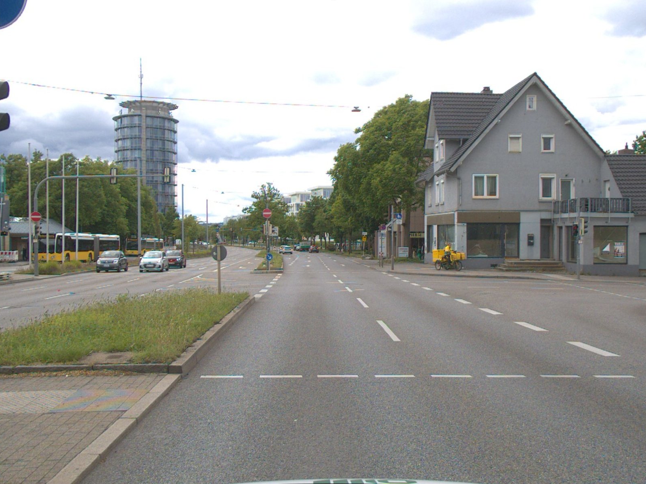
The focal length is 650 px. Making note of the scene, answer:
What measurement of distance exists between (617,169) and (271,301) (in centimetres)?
3002

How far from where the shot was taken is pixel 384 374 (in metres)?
8.10

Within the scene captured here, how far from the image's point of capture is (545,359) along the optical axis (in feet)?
30.8

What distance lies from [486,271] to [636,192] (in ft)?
34.0

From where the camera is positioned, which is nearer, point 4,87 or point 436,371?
point 4,87

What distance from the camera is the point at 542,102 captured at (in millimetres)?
41866

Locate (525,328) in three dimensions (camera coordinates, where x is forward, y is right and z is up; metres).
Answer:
(12.79, 3.99, -1.63)

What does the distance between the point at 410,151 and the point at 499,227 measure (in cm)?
1759

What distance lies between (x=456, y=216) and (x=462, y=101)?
9254 millimetres

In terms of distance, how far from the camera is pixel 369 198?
58.5 metres

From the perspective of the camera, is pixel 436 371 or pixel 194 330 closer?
pixel 436 371

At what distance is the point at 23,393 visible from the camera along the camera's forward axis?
6803mm

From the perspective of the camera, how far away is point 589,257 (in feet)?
124

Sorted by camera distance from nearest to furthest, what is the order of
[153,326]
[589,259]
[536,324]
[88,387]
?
[88,387] → [153,326] → [536,324] → [589,259]

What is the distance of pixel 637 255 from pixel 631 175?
16.7 ft

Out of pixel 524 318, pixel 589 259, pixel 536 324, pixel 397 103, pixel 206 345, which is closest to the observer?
pixel 206 345

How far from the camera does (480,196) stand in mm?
41845

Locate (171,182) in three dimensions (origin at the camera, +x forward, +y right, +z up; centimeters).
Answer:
(4013, -932, 350)

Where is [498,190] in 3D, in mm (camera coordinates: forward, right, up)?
(41869, 11344, 3183)

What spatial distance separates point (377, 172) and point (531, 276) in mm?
25417

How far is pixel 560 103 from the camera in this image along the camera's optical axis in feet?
136

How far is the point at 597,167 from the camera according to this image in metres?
42.0

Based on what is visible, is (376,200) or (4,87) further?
(376,200)
